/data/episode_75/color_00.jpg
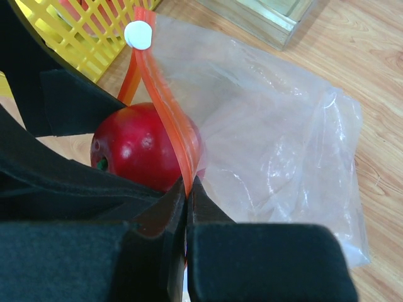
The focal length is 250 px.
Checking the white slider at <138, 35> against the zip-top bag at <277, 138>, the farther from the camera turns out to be the zip-top bag.
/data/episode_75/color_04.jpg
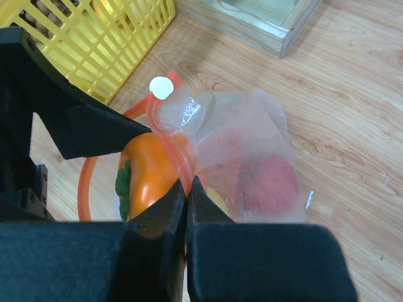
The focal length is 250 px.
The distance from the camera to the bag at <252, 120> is 351 millimetres.
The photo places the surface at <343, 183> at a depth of 332 millimetres.
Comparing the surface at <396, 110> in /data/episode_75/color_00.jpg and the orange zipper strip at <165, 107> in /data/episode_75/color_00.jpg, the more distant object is the surface at <396, 110> in /data/episode_75/color_00.jpg.
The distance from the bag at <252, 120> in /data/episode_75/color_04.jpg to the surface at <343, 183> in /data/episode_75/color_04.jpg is 151 millimetres.
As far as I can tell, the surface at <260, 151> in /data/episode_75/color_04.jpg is 336 millimetres from the camera.
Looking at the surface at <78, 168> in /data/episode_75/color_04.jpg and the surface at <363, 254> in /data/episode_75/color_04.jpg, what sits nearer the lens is the surface at <363, 254> in /data/episode_75/color_04.jpg.
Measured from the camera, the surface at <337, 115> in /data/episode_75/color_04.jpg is 354 millimetres away.
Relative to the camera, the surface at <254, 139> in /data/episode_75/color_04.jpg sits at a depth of 339 millimetres.
